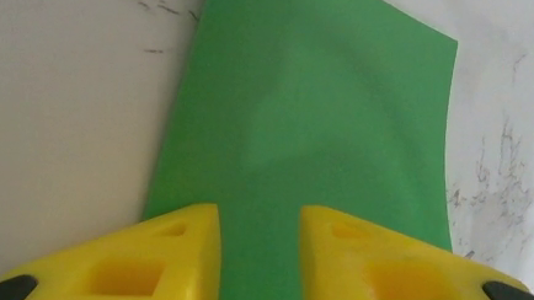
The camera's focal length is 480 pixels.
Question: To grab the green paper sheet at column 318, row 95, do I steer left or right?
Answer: right

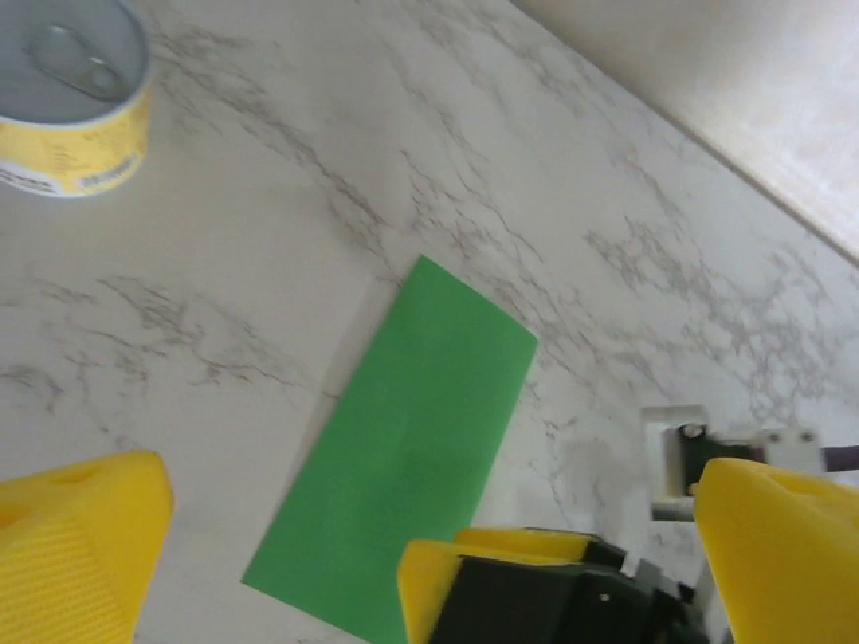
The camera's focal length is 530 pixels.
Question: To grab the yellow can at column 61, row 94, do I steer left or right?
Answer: left

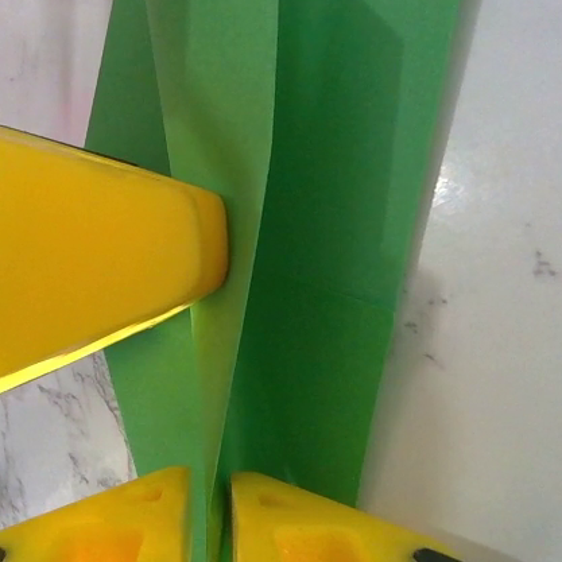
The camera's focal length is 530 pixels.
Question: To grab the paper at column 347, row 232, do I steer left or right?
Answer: right

